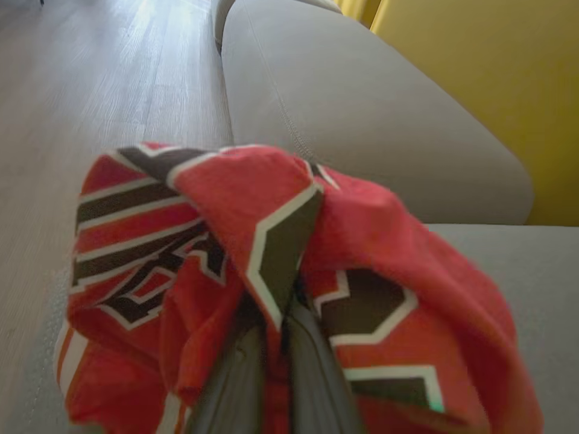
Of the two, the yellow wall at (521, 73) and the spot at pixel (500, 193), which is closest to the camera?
The spot at pixel (500, 193).
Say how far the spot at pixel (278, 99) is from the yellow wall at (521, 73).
569 mm.
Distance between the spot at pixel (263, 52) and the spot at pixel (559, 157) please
678 mm.
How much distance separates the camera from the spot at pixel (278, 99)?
584 mm.
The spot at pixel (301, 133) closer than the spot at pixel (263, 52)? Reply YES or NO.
YES.
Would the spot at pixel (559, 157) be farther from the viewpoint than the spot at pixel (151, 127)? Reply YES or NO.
NO.
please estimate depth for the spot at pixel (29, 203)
667 mm.
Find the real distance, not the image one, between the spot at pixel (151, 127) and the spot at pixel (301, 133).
701 mm.
